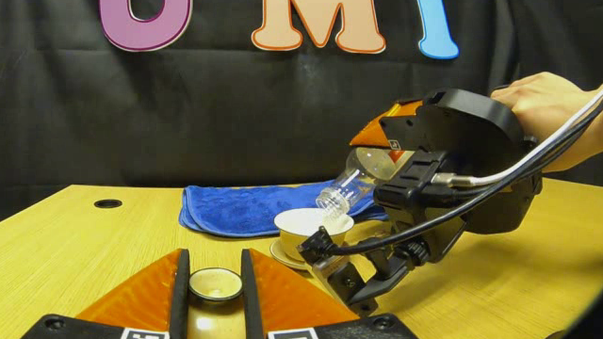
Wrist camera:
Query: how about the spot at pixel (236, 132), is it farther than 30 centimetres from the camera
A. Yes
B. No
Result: A.
